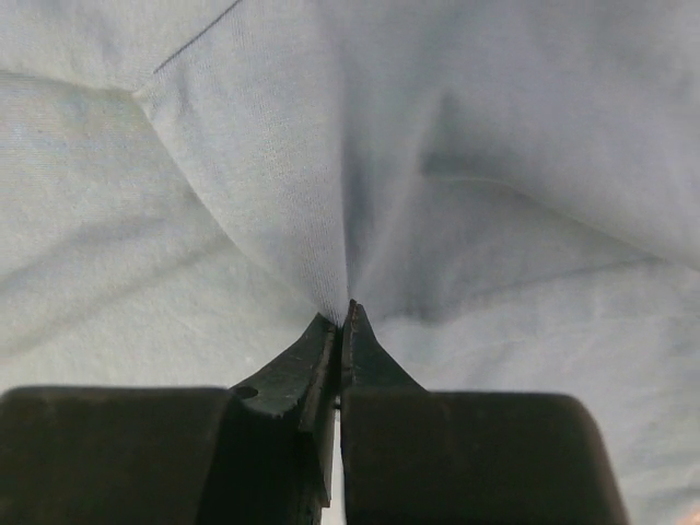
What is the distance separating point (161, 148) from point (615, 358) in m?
0.210

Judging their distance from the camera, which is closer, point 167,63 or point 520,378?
point 167,63

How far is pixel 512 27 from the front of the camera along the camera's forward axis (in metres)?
0.132

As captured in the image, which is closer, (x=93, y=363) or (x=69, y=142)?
(x=69, y=142)

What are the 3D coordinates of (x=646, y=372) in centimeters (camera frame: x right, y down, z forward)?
(14.1, 5.5, 20.8)

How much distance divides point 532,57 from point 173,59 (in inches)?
4.35

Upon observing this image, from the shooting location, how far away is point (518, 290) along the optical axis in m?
0.176

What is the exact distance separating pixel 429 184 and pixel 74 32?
0.371 ft

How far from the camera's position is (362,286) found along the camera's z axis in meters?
0.160

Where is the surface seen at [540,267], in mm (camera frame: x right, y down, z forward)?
(73, 3, 173)

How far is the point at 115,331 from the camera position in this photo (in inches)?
6.13

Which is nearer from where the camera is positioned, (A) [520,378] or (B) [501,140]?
(B) [501,140]

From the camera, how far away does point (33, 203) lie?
0.133 meters

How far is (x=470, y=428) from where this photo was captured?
0.104 feet

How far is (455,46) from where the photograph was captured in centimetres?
13.2

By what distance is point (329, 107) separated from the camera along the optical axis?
134 mm

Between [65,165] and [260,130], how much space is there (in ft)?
0.198

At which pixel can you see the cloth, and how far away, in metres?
[317,219], 0.145 metres
